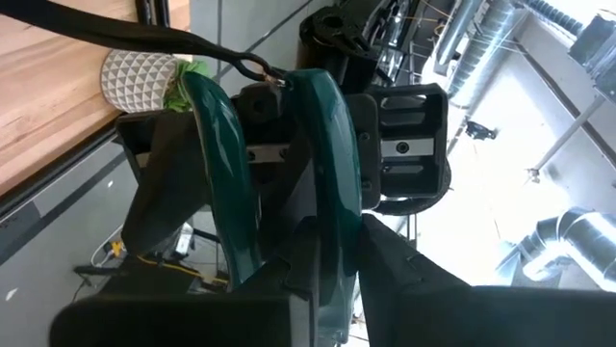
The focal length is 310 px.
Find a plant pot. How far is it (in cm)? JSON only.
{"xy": [138, 72], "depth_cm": 55.0}
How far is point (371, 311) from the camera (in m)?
0.081
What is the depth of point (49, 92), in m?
0.474
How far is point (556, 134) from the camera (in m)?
3.137
